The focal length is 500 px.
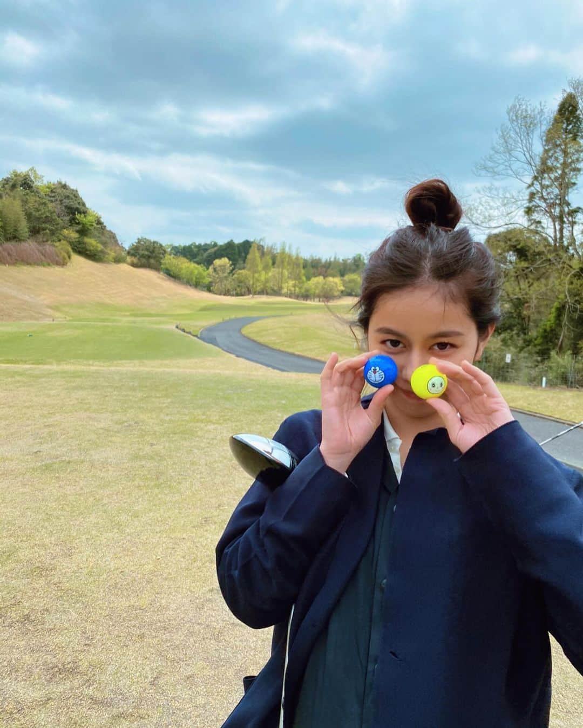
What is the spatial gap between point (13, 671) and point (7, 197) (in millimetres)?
69376

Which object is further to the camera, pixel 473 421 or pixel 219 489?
pixel 219 489

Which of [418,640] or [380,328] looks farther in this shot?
[380,328]

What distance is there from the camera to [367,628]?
3.65 feet

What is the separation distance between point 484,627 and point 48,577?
12.1 feet

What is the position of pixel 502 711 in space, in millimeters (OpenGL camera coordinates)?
(452, -743, -1078)

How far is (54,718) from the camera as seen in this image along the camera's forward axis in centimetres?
252

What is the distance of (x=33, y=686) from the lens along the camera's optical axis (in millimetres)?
2723

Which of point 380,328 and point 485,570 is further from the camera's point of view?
point 380,328

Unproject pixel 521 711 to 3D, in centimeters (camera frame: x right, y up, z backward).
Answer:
(51, -77, -112)

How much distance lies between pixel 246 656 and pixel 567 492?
271 cm

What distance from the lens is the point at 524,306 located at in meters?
20.8

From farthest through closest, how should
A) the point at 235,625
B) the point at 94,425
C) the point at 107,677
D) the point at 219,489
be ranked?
1. the point at 94,425
2. the point at 219,489
3. the point at 235,625
4. the point at 107,677

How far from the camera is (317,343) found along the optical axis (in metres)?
34.7

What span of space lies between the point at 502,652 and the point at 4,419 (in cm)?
905

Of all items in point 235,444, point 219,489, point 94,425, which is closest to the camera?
point 235,444

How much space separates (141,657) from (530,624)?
263 centimetres

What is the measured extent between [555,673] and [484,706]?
8.55 ft

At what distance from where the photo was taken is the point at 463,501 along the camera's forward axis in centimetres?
112

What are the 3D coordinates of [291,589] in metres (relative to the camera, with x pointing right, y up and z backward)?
(0.00, -0.53, -1.19)

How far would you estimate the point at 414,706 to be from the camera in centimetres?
104

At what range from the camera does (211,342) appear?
3403 centimetres

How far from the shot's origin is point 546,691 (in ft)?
3.88
